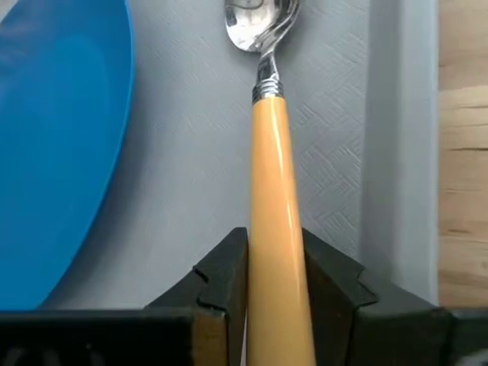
how to center the jaws on the silver bowl located at (258, 22)? left or right, up or down, how much
1: left by 0.3 centimeters; down by 7.1 centimeters
2: left by 0.3 centimeters; up by 7.1 centimeters
-> 2
how far forward along the gripper's pointing direction is the silver bowl located at (258, 22) relative to the finger tips
1: 10.9 centimeters
2: 6.1 centimeters
3: 3.4 centimeters
4: 19.5 centimeters
-> 2
